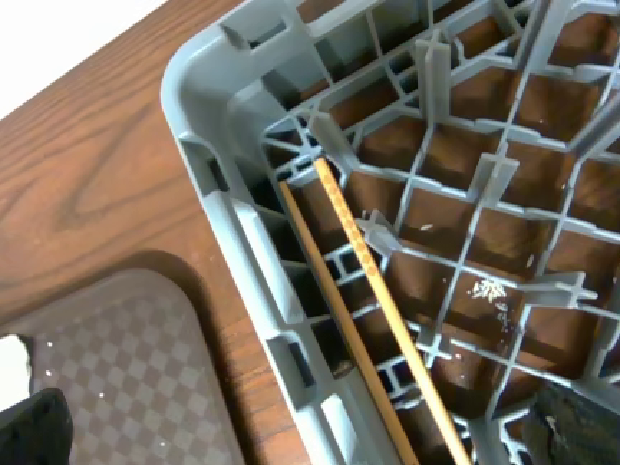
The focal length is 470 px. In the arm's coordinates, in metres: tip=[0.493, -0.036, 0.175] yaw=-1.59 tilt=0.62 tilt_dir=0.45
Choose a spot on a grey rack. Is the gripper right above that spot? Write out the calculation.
Grey rack: pixel (264, 73)
Where the gripper would land: (386, 355)
Offset right in the image ≈ -0.054 m
Offset up in the image ≈ 0.144 m
Image right, in the arm's axes = (cos(yaw), sin(yaw)) = (cos(-1.59), sin(-1.59)) = (-0.019, -1.000)
Image up, in the arm's axes = (-sin(yaw), cos(yaw)) = (1.000, -0.019)
Move = offset right · image right + offset up · image up = -0.054 · (-0.019, -1.000) + 0.144 · (1.000, -0.019) = (0.145, 0.051) m
Target = tip + move = (0.493, -0.036) + (0.145, 0.051) = (0.638, 0.015) m
Length of the move = √(0.145² + 0.051²) = 0.154 m
Lined up (within 0.02 m)? 0.154 ≥ 0.02, so no
